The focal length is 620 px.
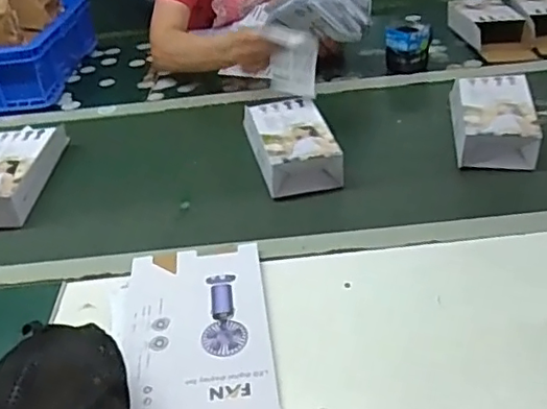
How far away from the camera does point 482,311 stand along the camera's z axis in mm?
614

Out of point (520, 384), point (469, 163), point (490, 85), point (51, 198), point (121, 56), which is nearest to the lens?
point (520, 384)

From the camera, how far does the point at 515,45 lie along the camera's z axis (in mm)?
1085

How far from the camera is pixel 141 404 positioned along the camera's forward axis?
1.824ft

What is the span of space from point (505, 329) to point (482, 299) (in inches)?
1.55

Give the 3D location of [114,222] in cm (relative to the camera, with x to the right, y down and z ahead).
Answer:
(-27.6, 3.2, 107.5)

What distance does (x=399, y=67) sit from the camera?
106.5cm

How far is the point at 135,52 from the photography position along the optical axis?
4.352 feet

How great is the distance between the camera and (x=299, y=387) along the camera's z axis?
566mm

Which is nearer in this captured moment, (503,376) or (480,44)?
(503,376)

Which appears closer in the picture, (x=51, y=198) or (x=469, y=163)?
(x=469, y=163)

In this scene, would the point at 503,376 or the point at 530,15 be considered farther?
the point at 530,15

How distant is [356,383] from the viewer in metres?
0.568

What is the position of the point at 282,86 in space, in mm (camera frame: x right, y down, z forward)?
(13, -177, 921)

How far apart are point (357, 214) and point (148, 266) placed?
277mm

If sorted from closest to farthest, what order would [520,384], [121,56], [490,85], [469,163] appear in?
[520,384], [469,163], [490,85], [121,56]

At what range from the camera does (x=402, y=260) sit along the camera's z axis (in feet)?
2.216

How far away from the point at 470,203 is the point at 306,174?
224 mm

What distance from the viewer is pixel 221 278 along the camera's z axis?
675 millimetres

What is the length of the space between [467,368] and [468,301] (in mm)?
80

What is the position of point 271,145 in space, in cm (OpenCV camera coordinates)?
(-0.2, -7.8, 81.5)

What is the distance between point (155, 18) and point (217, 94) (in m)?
0.187

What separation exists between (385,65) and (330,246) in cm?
51.0
